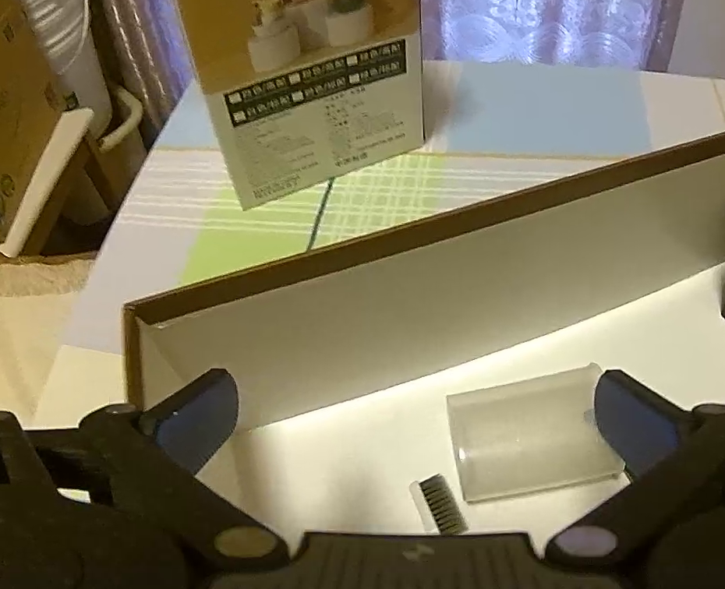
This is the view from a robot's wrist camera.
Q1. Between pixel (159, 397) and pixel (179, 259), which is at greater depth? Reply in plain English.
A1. Pixel (179, 259), I'd say.

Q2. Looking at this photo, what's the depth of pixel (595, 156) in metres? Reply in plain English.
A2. Looks like 0.366 meters.

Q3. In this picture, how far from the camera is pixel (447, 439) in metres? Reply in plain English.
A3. That's 0.269 meters.

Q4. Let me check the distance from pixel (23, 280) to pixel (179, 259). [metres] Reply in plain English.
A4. Straight line: 0.534 meters.

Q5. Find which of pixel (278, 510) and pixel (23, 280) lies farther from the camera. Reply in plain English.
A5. Pixel (23, 280) is deeper.

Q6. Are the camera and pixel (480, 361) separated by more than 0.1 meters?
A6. yes

